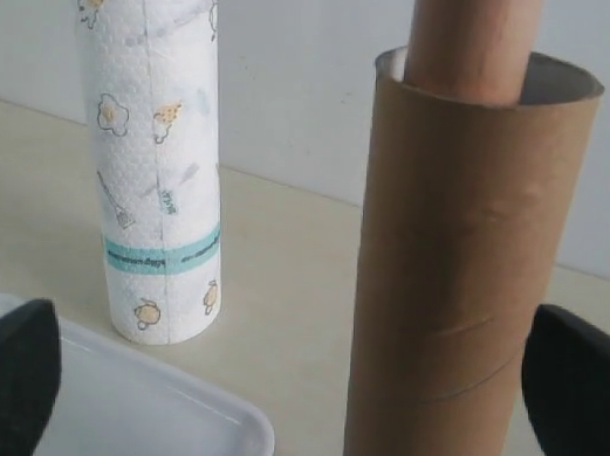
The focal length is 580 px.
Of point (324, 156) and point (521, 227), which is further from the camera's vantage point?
point (324, 156)

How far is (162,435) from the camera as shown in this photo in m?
0.353

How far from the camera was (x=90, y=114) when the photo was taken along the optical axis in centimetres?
34.2

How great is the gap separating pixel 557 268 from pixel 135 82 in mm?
400

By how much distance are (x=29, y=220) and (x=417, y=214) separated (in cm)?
49.8

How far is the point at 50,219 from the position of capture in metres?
0.543

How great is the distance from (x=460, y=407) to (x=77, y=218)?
1.551ft

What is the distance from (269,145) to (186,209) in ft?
0.827

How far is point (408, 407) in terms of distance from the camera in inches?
6.14

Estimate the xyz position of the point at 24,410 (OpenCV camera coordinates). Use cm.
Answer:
(-5.0, 3.3, 10.7)

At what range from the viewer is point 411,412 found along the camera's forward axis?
15.6cm

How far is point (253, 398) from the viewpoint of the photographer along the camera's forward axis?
15.04 inches

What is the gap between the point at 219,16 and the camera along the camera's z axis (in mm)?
563

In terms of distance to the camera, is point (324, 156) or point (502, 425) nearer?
point (502, 425)

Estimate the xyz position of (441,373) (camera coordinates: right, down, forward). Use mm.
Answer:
(34, 36, 147)

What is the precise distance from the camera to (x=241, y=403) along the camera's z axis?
366 millimetres

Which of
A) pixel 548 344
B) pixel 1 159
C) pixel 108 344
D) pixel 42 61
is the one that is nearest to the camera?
pixel 548 344

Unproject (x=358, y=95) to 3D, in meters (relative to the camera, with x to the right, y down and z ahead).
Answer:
(0.050, -0.124, 0.533)

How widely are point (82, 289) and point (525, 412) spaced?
1.096 feet

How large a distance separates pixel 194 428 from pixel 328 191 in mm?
308

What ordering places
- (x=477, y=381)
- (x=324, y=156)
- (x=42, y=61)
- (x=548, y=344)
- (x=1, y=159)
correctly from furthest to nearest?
(x=42, y=61), (x=1, y=159), (x=324, y=156), (x=477, y=381), (x=548, y=344)

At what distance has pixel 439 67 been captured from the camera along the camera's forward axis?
0.117m

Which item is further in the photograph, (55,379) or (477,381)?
(477,381)
